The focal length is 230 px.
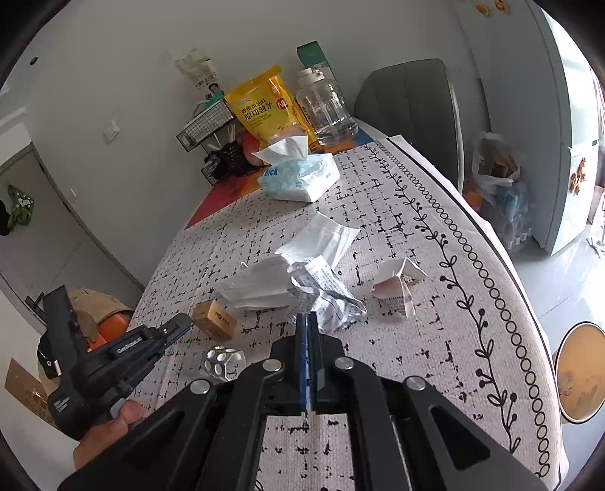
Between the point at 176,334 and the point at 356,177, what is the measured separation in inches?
14.36

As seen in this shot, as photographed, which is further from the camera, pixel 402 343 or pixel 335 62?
pixel 335 62

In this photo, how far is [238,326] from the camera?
264mm

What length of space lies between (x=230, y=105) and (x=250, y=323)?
65.8 cm

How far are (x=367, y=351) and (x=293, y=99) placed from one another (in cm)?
69.8

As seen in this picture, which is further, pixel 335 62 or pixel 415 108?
pixel 335 62

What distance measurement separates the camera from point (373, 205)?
0.309 metres

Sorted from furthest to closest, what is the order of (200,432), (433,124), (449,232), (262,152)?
(433,124)
(262,152)
(449,232)
(200,432)

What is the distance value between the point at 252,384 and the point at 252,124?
2.367ft

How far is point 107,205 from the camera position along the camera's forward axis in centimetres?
106.0

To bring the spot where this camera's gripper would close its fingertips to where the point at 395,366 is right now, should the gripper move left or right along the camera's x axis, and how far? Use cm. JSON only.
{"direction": "right", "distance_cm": 7.1}

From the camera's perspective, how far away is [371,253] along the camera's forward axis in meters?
0.248

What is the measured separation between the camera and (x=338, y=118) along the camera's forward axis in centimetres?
53.2

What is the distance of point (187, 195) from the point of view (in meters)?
1.069

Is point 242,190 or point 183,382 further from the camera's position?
point 242,190

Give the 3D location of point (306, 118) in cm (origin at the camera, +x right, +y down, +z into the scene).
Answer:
(1.2, -41.7, 59.5)

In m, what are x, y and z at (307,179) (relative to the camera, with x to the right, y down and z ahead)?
(0.008, -0.132, 0.368)

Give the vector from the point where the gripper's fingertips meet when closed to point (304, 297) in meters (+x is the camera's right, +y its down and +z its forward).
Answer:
(0.000, -0.007, 0.046)

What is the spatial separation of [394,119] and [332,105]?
37.1 cm

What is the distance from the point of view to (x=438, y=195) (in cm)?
26.0

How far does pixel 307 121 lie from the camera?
59.9 centimetres

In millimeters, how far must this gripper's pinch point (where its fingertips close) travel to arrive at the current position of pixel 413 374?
96

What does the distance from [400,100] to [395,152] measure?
0.487 meters

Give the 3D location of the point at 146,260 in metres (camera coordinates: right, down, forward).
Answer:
(-1.088, 0.010, 1.359)

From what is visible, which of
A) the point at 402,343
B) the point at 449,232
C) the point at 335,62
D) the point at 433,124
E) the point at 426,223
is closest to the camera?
the point at 402,343

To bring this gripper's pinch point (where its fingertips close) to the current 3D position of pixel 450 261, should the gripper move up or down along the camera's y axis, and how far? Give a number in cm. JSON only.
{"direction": "up", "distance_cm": 3.4}

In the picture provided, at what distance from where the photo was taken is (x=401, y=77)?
596 millimetres
